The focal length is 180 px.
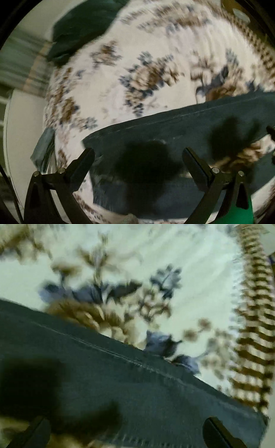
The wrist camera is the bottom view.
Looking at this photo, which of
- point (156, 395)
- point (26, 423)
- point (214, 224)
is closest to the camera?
point (26, 423)

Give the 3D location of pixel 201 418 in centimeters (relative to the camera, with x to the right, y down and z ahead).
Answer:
(7.4, 9.0, 18.2)

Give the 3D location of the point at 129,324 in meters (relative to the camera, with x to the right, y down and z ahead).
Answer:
(-0.008, -0.011, 0.174)

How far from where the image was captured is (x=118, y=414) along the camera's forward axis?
0.508 ft

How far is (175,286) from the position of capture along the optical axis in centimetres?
19.3

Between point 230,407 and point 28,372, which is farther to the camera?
point 230,407

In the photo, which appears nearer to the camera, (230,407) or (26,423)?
(26,423)

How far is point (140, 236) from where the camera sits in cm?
19.8

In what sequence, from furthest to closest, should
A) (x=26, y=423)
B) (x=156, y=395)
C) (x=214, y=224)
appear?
(x=214, y=224)
(x=156, y=395)
(x=26, y=423)

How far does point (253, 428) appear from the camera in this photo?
19.8 centimetres

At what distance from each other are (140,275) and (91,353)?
0.310ft

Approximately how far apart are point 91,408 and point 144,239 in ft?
0.638

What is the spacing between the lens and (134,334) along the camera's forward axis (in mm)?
174

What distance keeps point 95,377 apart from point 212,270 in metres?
0.191

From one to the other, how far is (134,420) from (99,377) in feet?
0.175

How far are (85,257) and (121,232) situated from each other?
5.7 cm

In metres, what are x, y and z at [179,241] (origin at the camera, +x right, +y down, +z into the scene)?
(0.055, -0.124, 0.211)

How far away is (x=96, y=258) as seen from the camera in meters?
0.177

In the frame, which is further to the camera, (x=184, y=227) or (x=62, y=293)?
(x=184, y=227)

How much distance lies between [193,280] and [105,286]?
0.102 m

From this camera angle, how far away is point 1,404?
11.9 cm

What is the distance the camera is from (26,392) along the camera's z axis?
132 mm

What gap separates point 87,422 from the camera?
0.144 m
